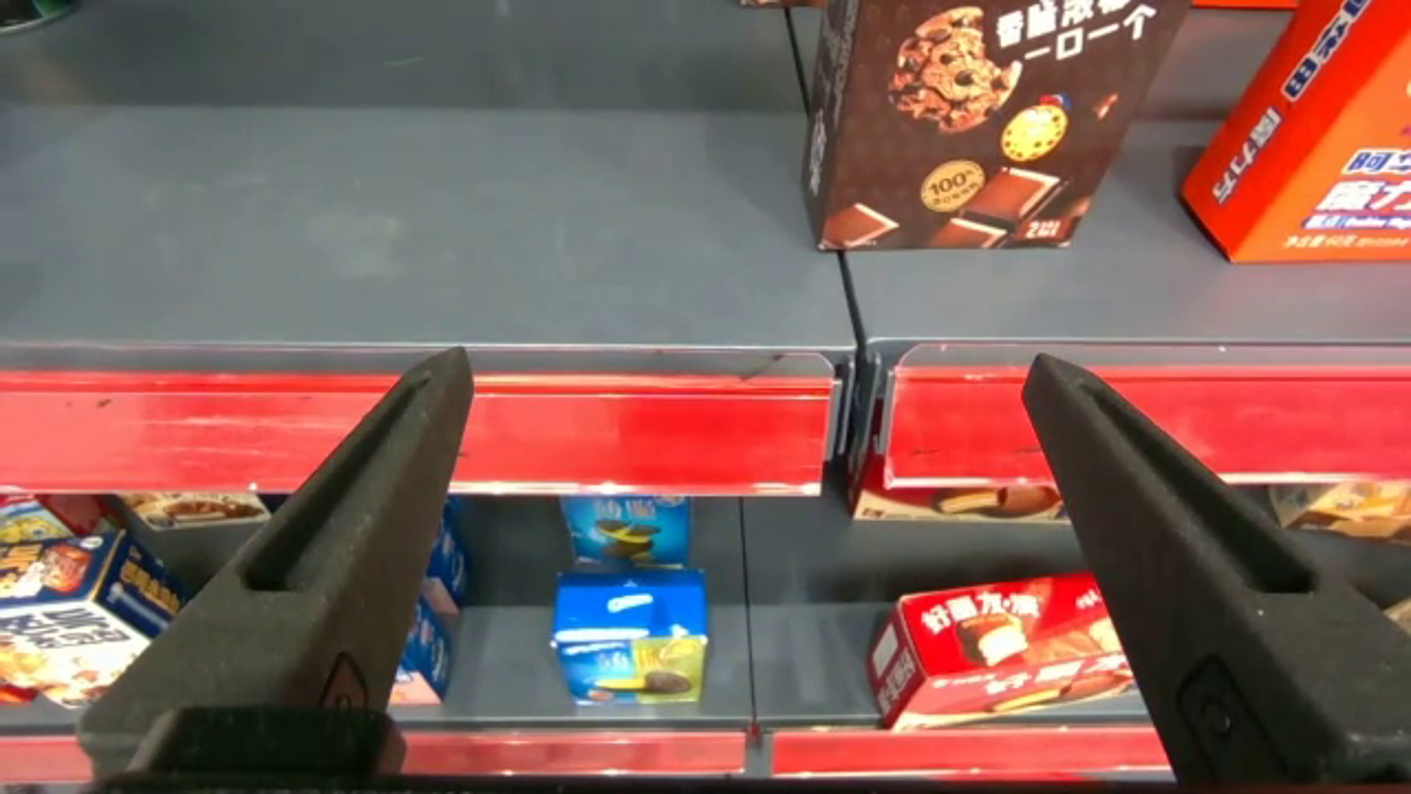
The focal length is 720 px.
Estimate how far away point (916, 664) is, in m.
0.461
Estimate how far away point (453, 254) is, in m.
0.244
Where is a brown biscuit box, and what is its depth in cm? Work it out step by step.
Position in the image: (977, 95)
Opposite edges: (812, 124), (1127, 124)
Apparent span = 1127 − 812 = 315 px
Real span ≈ 9.2 cm
Depth = focal length × real span ÷ apparent span = 720 × 9.2 ÷ 315 = 21.0 cm
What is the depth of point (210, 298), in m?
0.230
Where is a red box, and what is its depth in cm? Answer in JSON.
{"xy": [993, 649], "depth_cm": 45.6}
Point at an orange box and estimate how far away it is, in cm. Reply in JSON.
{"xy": [1295, 195], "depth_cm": 22.1}
